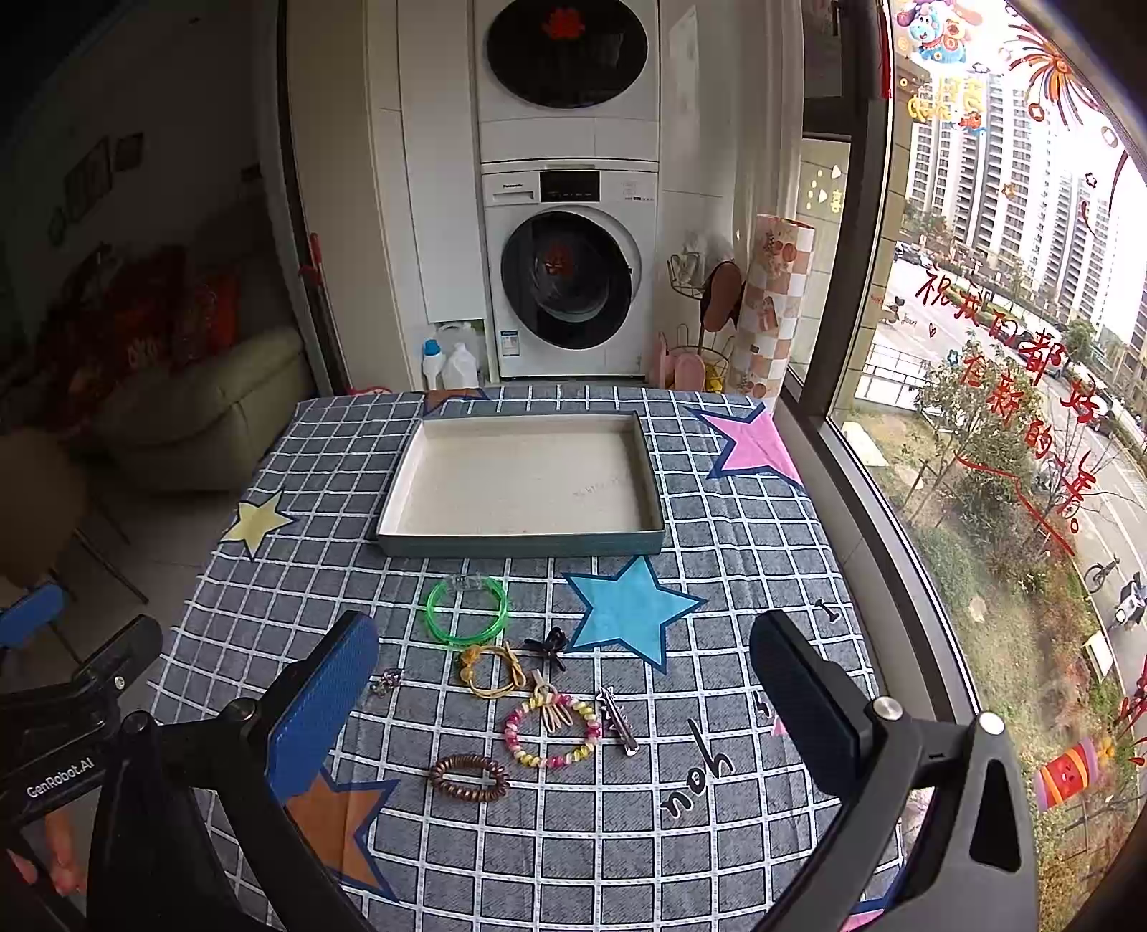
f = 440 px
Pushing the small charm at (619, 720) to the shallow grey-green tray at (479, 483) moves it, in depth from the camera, farther
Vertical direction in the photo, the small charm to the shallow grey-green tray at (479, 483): up.
